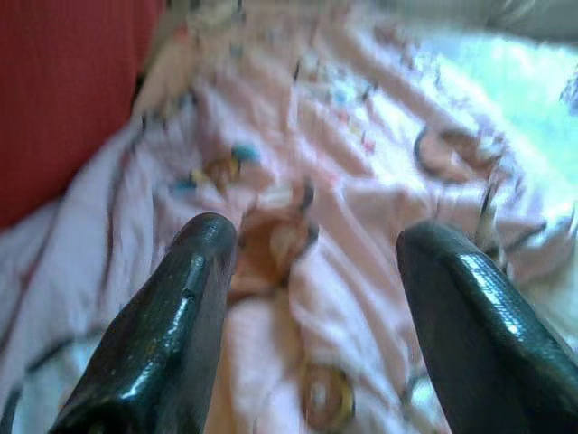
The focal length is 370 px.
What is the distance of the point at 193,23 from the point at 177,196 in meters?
0.668

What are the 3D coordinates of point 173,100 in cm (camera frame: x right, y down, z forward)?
(-21.5, -21.8, 68.8)

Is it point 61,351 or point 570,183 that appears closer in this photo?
point 61,351

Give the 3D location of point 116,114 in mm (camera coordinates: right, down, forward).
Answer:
(-249, -149, 532)

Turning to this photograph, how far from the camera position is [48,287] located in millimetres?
332

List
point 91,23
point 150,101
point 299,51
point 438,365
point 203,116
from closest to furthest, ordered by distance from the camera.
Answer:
1. point 438,365
2. point 91,23
3. point 203,116
4. point 150,101
5. point 299,51

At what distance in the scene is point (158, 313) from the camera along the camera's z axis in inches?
2.39

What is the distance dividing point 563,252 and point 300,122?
1.485ft

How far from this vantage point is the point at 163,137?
1.915 ft

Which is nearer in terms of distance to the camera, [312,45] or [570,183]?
[570,183]

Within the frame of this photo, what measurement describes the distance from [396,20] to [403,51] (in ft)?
1.440

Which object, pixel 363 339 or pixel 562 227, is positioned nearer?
pixel 363 339

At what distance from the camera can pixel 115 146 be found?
1.787 feet

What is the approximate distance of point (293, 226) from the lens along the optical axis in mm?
382

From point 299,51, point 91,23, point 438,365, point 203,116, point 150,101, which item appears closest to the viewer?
point 438,365

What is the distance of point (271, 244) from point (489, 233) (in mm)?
256

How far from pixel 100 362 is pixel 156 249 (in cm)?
41.1

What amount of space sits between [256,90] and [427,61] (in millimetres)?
455

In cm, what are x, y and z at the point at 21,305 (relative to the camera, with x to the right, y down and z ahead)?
(-22.9, 7.6, 31.4)

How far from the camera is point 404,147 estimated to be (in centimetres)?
65.9

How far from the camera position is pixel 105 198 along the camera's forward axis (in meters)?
0.451

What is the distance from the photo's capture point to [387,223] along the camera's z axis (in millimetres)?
431

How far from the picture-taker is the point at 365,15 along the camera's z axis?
1.010 meters
